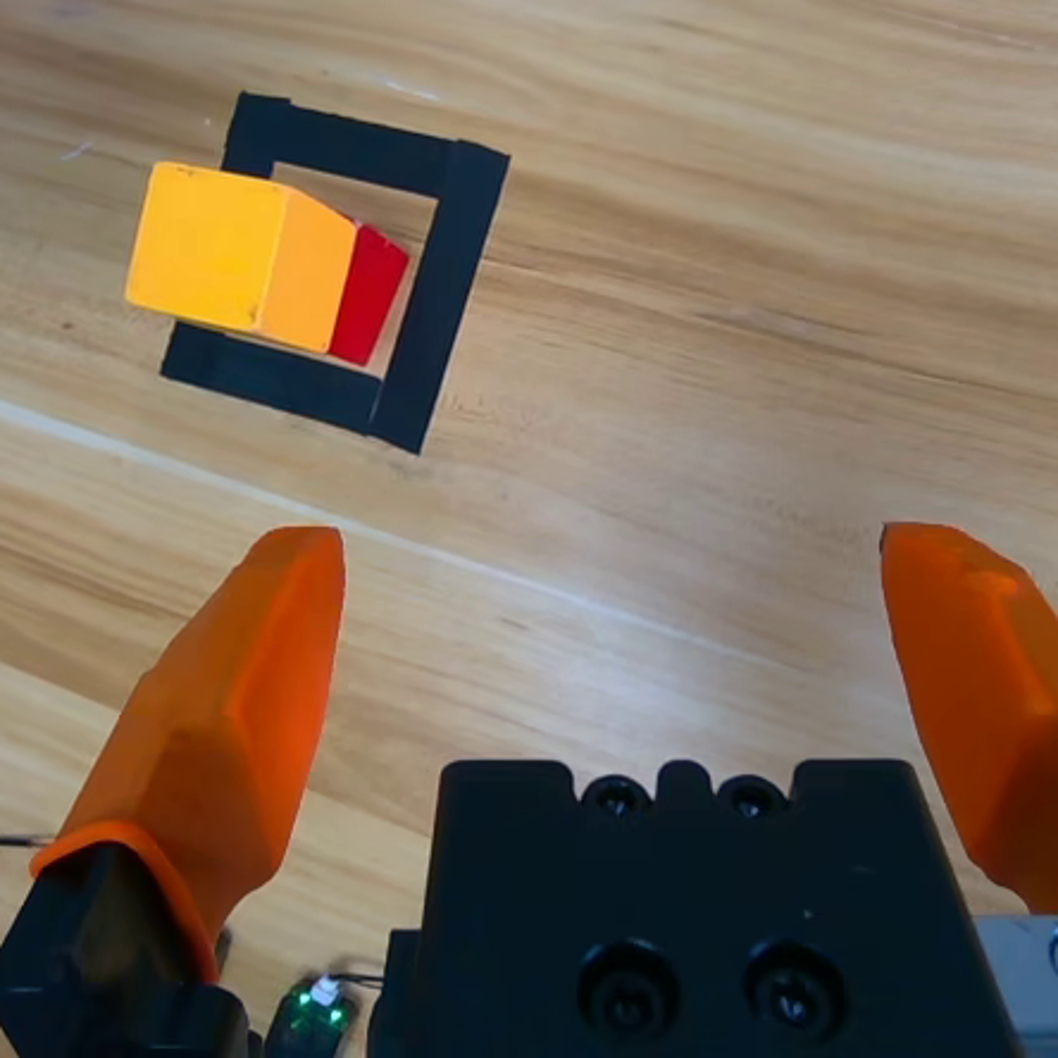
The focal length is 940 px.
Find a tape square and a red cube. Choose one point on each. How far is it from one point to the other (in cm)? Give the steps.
Tape square: at (439, 299), depth ≈ 30.8 cm
Red cube: at (368, 294), depth ≈ 28.8 cm
Offset in the image plane ≈ 1.9 cm
Depth offset = 30.8 - 28.8 = 2.0 cm
Straight-line distance = sqrt(offset in the image plane^2 + depth offset^2) = sqrt(1.9^2 + 2.0^2) = 2.8 cm
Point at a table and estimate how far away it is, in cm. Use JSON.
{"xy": [887, 272], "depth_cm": 28.0}
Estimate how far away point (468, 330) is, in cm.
30.6
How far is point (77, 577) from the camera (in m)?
0.334
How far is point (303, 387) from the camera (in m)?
0.317
